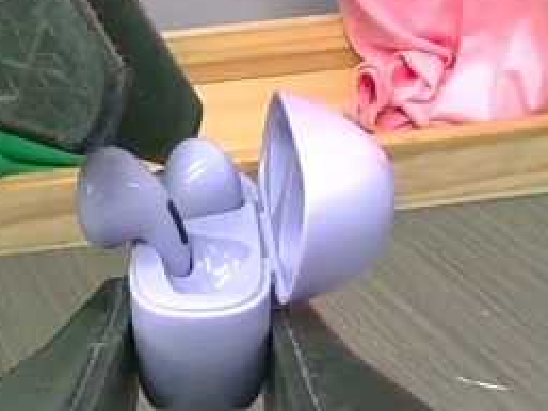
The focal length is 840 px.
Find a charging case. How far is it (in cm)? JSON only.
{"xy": [305, 231], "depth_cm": 11.2}
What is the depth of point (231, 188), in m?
0.131
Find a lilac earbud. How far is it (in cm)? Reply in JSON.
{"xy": [126, 205], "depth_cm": 11.9}
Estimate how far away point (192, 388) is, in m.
0.117
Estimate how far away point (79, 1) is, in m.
0.109
